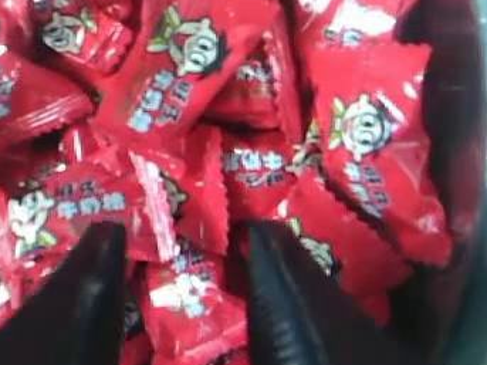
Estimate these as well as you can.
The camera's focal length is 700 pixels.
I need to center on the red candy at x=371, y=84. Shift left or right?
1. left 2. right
2

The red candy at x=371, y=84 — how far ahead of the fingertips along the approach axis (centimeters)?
2.6 cm

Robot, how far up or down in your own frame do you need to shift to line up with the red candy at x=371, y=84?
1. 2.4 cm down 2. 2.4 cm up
2

